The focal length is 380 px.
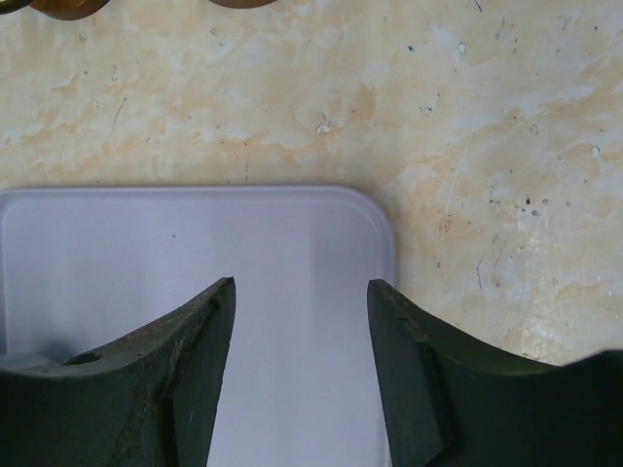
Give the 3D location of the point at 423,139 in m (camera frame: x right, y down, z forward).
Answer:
(0.061, -0.053, 0.206)

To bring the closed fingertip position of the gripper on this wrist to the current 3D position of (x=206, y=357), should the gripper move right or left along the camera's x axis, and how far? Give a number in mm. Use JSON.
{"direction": "left", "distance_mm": 26}

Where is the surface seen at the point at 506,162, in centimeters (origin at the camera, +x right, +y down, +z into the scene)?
(10.1, -3.8, 19.5)

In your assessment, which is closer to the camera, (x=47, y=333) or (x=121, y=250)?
(x=121, y=250)

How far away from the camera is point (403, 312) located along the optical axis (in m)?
0.108

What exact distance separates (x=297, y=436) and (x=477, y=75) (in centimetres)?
23.0

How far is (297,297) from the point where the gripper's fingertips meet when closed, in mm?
81

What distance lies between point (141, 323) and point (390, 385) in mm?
204

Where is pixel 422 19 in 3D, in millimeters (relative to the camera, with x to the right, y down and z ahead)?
(60, -116, 203)

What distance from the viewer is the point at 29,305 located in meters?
0.289

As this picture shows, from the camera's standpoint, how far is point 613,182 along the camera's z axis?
0.182m

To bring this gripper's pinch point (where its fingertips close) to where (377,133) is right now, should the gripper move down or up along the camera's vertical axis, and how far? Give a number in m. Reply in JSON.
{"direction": "up", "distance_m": 0.078}

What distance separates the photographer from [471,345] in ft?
0.277

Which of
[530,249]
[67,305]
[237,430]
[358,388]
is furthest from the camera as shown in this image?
[67,305]

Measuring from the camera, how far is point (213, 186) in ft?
0.762

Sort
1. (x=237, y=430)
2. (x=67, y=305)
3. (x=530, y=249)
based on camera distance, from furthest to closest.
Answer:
(x=67, y=305) > (x=237, y=430) > (x=530, y=249)

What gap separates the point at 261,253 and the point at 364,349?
83 mm

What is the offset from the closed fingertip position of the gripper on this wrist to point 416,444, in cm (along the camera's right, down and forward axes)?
(2.8, 2.9, -6.0)

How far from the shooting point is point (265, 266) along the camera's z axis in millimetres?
233

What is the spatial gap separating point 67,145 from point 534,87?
0.301 metres

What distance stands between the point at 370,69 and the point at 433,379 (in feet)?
0.599

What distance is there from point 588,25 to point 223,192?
0.210m

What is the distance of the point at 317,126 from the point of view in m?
0.222

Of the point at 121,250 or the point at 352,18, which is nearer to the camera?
the point at 352,18

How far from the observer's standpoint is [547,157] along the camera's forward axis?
0.190 m

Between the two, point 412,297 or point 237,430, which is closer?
point 412,297

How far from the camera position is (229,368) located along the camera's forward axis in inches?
9.60
